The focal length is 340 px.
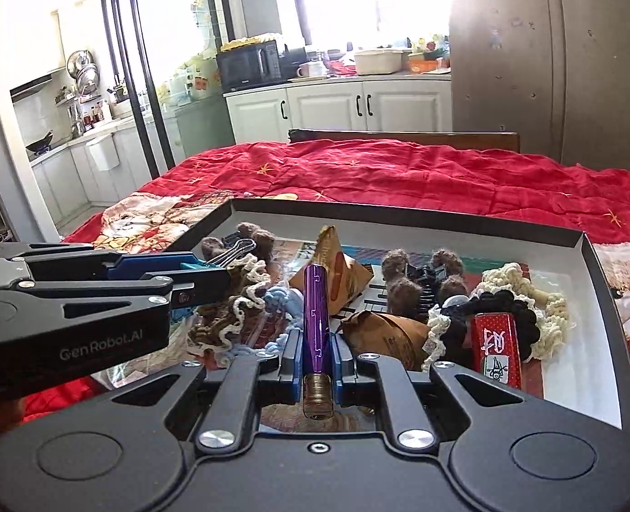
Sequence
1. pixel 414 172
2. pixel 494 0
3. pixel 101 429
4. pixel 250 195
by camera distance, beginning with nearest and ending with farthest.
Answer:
pixel 101 429
pixel 414 172
pixel 250 195
pixel 494 0

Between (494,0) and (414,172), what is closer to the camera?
(414,172)

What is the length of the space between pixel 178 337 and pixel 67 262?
0.102 metres

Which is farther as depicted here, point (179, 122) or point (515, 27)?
point (179, 122)

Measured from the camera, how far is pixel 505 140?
480 millimetres

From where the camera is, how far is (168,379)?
0.259ft

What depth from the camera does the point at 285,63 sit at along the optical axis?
5.621 feet

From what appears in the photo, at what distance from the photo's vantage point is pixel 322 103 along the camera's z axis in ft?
5.543

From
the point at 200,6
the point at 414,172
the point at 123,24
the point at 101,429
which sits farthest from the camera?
the point at 200,6

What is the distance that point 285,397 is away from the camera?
0.090 metres

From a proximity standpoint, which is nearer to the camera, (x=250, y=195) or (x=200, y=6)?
(x=250, y=195)

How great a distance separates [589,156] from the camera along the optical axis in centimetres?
92.1

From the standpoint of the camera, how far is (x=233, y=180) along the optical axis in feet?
1.575

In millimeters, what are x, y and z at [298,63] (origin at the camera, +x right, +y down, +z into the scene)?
(-101, -1150, 1802)

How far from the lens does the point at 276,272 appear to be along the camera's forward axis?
0.265 metres

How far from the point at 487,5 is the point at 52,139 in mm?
4108

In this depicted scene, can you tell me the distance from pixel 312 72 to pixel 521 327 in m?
1.906

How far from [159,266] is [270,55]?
1.866 metres

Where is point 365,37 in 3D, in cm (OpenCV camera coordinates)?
(31.3, -135.8, 178.0)

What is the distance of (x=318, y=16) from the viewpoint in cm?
182.4

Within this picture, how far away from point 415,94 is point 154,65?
1.441 metres

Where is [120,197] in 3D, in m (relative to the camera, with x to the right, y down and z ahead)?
(-1.768, -0.532, 2.703)

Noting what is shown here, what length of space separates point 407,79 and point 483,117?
1.724 ft
